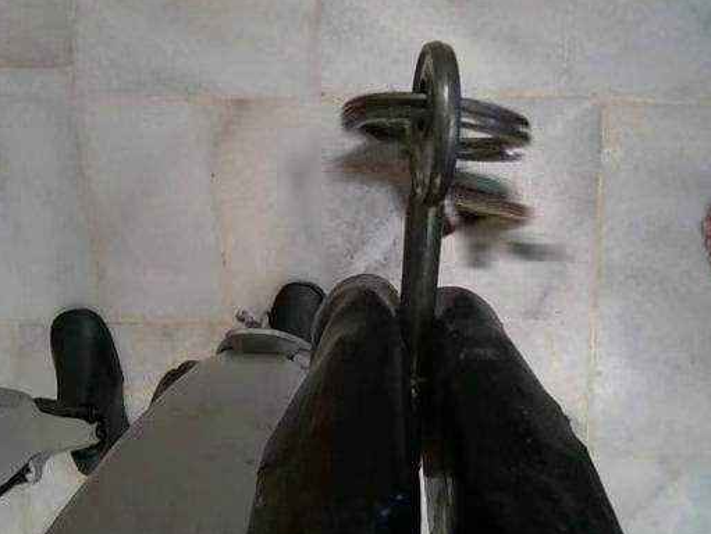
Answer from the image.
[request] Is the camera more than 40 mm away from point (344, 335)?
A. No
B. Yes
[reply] B. Yes
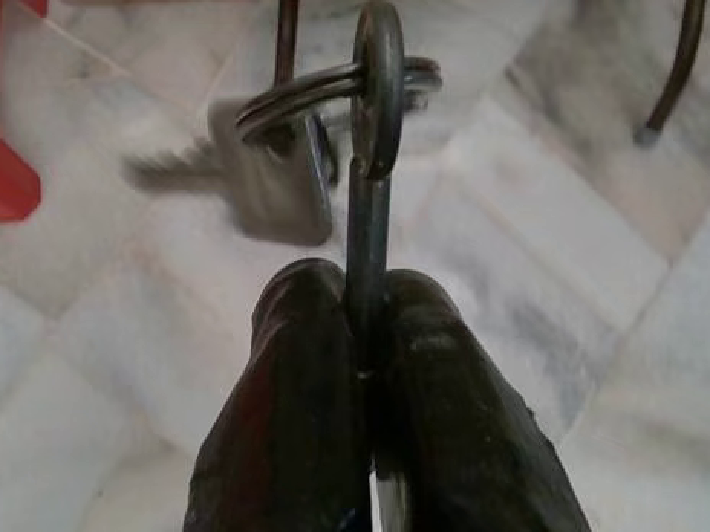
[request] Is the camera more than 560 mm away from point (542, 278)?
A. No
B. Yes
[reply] B. Yes
